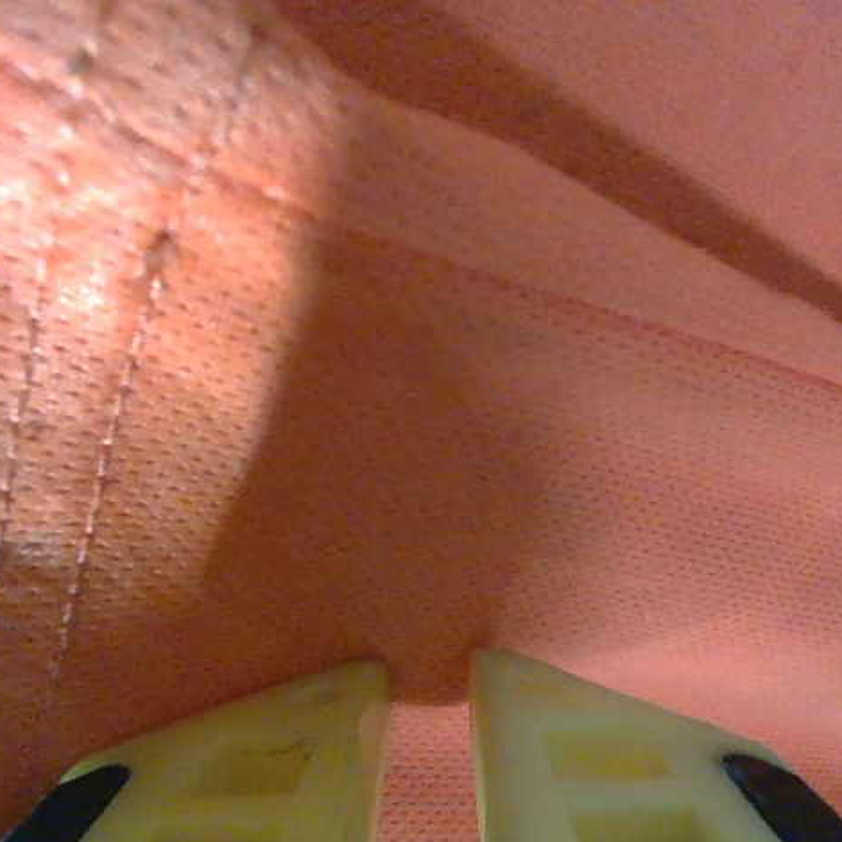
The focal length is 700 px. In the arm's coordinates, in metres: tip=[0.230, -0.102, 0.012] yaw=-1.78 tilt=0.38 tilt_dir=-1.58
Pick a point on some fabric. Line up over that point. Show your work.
Fabric: at (274, 368)
Where the gripper would land: (424, 686)
Offset right in the picture ≈ -0.015 m
Offset up in the picture ≈ 0.046 m
Picture right, in the arm's axes = (cos(yaw), sin(yaw)) = (cos(-1.78), sin(-1.78)) = (-0.208, -0.978)
Picture up, in the arm's axes = (-sin(yaw), cos(yaw)) = (0.978, -0.208)
Move = offset right · picture right + offset up · picture up = -0.015 · (-0.208, -0.978) + 0.046 · (0.978, -0.208) = (0.048, 0.005) m
Goal = tip + move = (0.230, -0.102) + (0.048, 0.005) = (0.278, -0.097) m
Length of the move = √(0.048² + 0.005²) = 0.048 m
Lined up before the move (within 0.02 m)? 0.048 ≥ 0.02, so no
